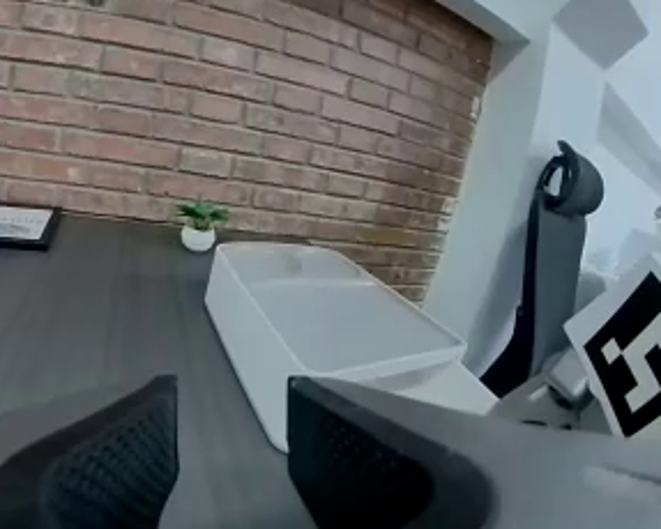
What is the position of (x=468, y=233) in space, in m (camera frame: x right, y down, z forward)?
(0.418, -0.086, 1.063)

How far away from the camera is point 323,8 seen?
0.659m

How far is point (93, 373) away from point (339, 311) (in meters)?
0.250

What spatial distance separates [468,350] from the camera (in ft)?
3.484

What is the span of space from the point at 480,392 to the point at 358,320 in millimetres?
136

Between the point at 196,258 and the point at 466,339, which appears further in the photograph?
the point at 466,339

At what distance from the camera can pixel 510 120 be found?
0.930 meters

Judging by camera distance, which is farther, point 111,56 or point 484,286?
point 484,286

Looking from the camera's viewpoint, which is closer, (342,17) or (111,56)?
(111,56)

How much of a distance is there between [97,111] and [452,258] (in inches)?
41.22

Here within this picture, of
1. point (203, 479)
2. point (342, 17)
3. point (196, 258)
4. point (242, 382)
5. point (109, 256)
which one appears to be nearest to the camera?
point (203, 479)

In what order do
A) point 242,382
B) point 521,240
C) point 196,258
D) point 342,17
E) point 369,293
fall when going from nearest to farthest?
point 242,382, point 369,293, point 196,258, point 342,17, point 521,240

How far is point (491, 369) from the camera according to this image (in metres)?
1.011

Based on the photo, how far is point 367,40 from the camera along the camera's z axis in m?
0.742

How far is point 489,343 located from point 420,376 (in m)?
0.853

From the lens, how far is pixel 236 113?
0.663 meters

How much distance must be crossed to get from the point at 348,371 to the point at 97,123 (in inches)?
24.90

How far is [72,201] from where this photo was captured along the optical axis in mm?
562

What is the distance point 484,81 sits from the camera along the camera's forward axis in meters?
0.980

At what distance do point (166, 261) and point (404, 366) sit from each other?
0.407 m

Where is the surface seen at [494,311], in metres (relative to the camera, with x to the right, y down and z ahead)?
(0.484, 0.143, 1.043)

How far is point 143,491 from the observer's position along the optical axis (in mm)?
74

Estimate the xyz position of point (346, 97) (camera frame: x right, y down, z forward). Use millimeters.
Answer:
(52, -389, 776)
